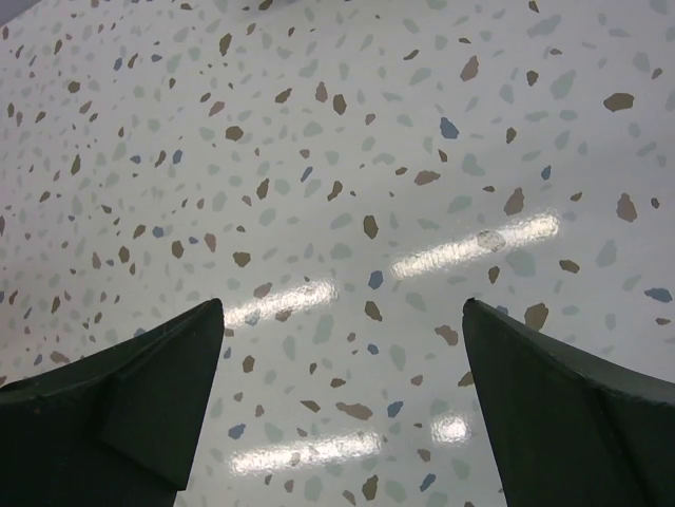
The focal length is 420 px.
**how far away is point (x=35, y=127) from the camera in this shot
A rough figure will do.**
I'd estimate 52 cm.

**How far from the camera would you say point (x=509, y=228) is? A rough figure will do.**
Close to 32 cm.

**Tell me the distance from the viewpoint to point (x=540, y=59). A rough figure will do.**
Estimated at 32 cm.

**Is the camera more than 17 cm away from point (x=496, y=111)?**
Yes

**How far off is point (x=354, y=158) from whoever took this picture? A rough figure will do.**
Roughly 37 cm.

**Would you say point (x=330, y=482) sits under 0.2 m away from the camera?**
No

